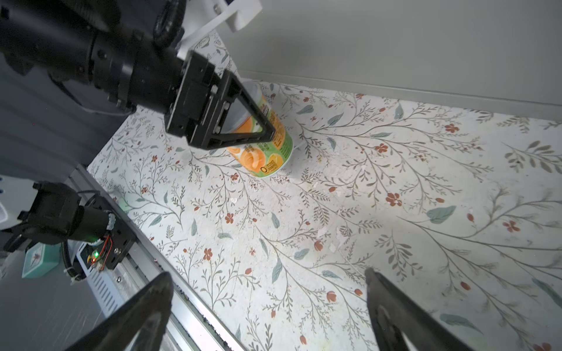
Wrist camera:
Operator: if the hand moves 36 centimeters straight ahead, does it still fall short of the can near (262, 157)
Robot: nope
